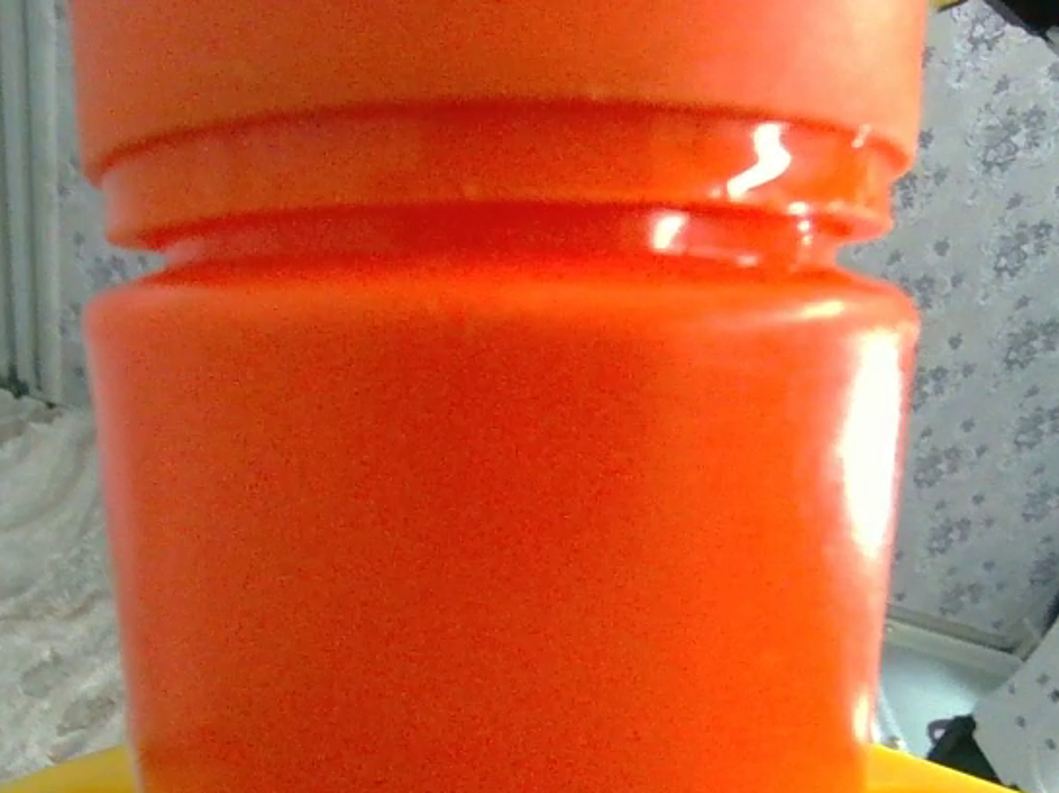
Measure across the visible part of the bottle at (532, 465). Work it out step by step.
Actual size ≈ 5.4 cm
Edges: (105, 465), (900, 465)
Apparent size = 900 − 105 = 795 px
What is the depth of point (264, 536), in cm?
4.6
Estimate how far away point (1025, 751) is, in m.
0.407
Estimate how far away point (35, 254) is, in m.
0.627
